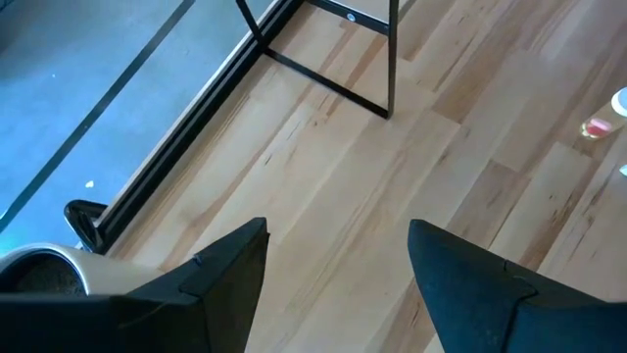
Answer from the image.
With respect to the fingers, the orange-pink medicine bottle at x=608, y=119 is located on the right.
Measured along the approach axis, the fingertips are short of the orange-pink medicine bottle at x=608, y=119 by 0.19 metres.
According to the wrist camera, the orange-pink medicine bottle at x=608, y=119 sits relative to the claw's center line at 0.01 metres up.
